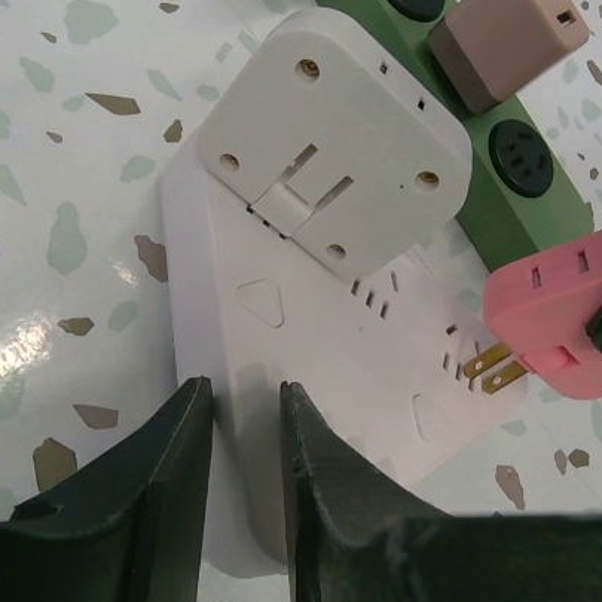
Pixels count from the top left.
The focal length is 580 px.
> Give me the range from the camera to the flat white power strip at pixel [342, 367]. (in millimeters) Tell me briefly.
Estimated at 169 mm.
> For a two-finger grasp, how wide is the square white adapter at pixel [330, 158] in millimeters? Tell me briefly.
Probably around 63 mm.
> From the camera, how far is the tan adapter at pixel [516, 31] in millimeters? Tell me briefly.
Roughly 209 mm.
> What's farther from the viewpoint: the green power strip at pixel [520, 180] or the square white adapter at pixel [330, 158]? Tell me briefly.
The green power strip lies farther out.
